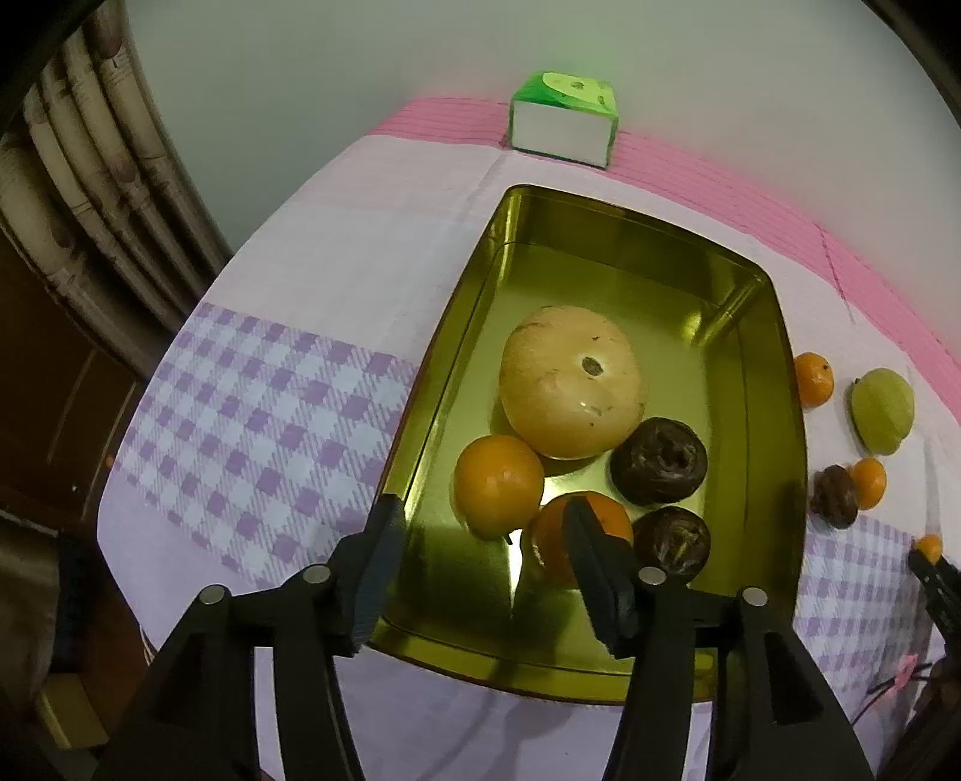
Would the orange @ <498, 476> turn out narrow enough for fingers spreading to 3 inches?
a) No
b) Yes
b) Yes
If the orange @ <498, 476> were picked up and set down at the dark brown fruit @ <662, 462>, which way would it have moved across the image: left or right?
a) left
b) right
b) right
